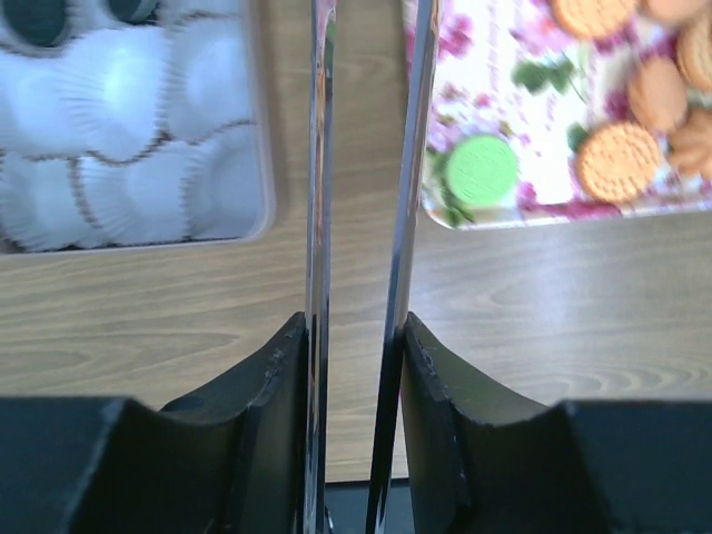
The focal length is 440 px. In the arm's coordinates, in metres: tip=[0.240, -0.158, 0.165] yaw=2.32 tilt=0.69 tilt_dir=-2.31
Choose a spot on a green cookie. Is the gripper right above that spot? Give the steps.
Green cookie: pixel (481, 172)
Going straight down, the gripper lands at: (371, 253)
Gap right in the picture ≈ 0.070 m
Gap up in the picture ≈ 0.054 m
Picture right, in the arm's axes = (cos(yaw), sin(yaw)) = (cos(2.32), sin(2.32)) = (-0.681, 0.732)
Picture up, in the arm's axes = (-sin(yaw), cos(yaw)) = (-0.732, -0.681)
Move = gap right × picture right + gap up × picture up = 0.070 × (-0.681, 0.732) + 0.054 × (-0.732, -0.681) = (-0.087, 0.014) m
Target = tip + move = (0.240, -0.158) + (-0.087, 0.014) = (0.153, -0.144) m
Distance to move = √((-0.087)² + 0.014²) = 0.088 m
Lined up (within 0.02 m)? 0.088 ≥ 0.02, so no
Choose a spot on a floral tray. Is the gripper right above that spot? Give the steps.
Floral tray: pixel (515, 80)
Going straight down, the gripper lands at: (371, 253)
Gap right in the picture ≈ 0.089 m
Gap up in the picture ≈ 0.109 m
Picture right, in the arm's axes = (cos(yaw), sin(yaw)) = (cos(2.32), sin(2.32)) = (-0.681, 0.732)
Picture up, in the arm's axes = (-sin(yaw), cos(yaw)) = (-0.732, -0.681)
Move = gap right × picture right + gap up × picture up = 0.089 × (-0.681, 0.732) + 0.109 × (-0.732, -0.681) = (-0.140, -0.009) m
Target = tip + move = (0.240, -0.158) + (-0.140, -0.009) = (0.100, -0.167) m
Distance to move = √((-0.140)² + (-0.009)²) = 0.140 m
Lined up (within 0.02 m)? 0.140 ≥ 0.02, so no
